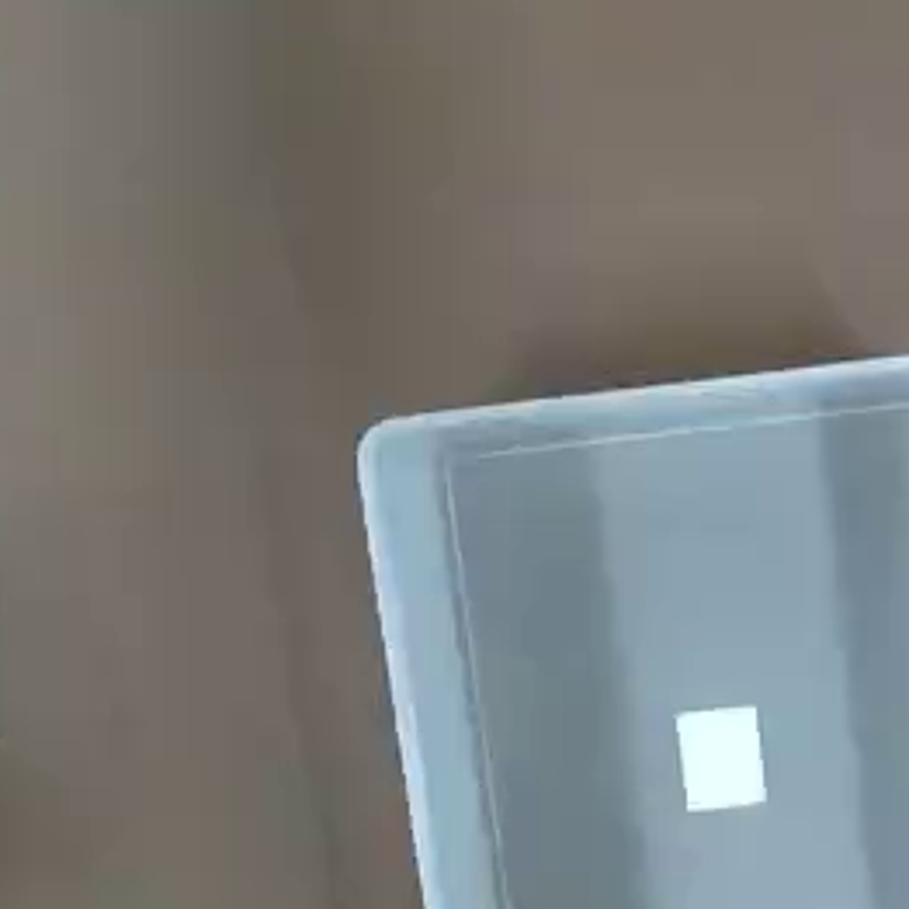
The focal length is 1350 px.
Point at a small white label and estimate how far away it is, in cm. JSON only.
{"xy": [719, 740], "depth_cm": 60.2}
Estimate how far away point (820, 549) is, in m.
0.59
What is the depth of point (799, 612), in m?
0.59
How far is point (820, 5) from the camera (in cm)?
56.3
